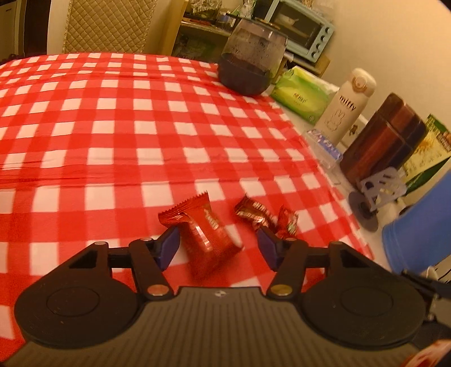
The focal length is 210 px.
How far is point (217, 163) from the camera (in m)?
0.251
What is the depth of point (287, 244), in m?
0.102
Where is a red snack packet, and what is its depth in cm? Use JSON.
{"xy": [207, 240], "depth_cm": 14.4}
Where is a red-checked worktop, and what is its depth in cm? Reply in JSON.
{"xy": [113, 135], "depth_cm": 22.3}
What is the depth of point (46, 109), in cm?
20.8
